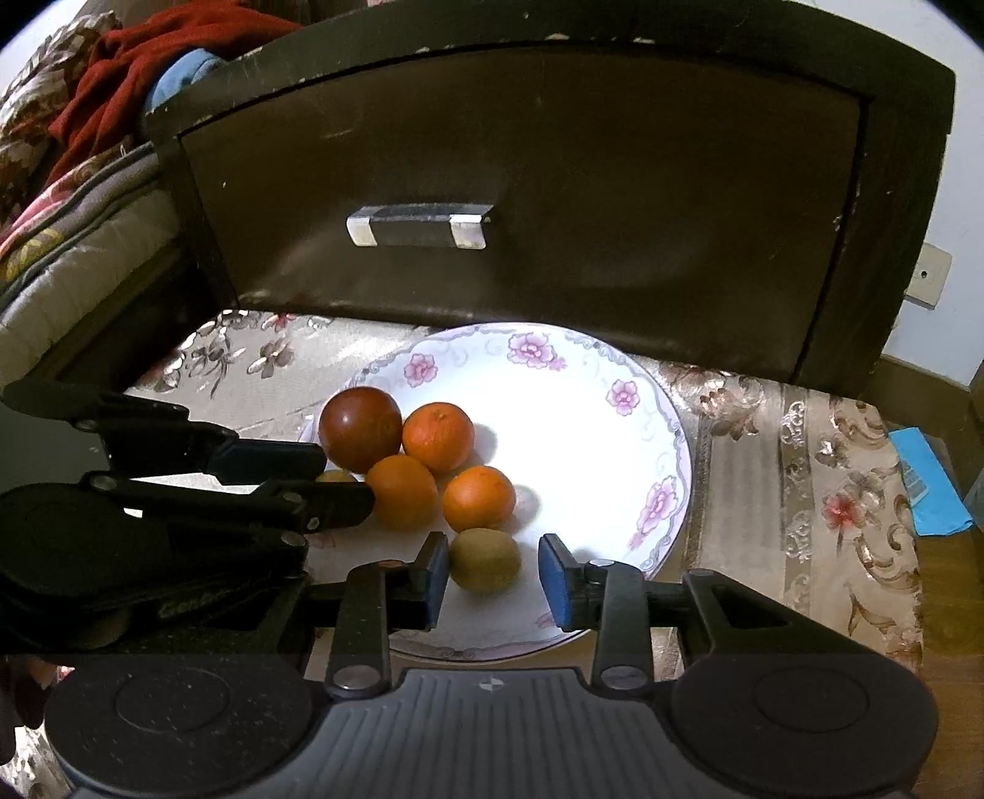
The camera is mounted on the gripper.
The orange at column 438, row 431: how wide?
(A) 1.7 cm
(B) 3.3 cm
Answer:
(B)
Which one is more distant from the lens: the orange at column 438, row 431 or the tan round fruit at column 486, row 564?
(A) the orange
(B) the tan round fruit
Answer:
(A)
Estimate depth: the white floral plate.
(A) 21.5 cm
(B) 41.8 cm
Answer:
(A)
